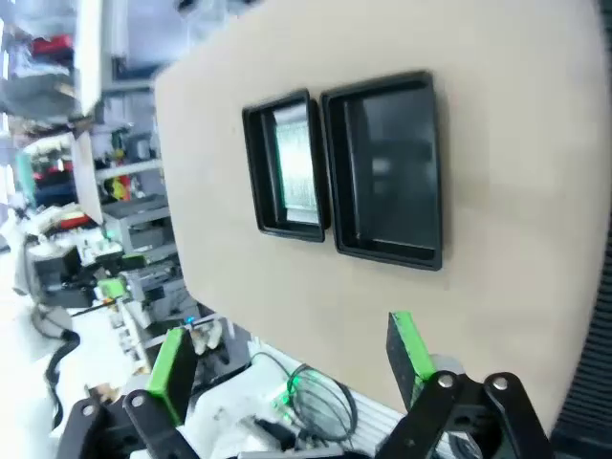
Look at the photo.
the point at (307,142) distance from viewpoint: 18in
depth to the point at (429,299): 15in
the point at (128,241) observed depth: 82in
deeper object, the point at (311,118) vs the point at (150,185): the point at (150,185)
viewer distance to the point at (260,112): 19in
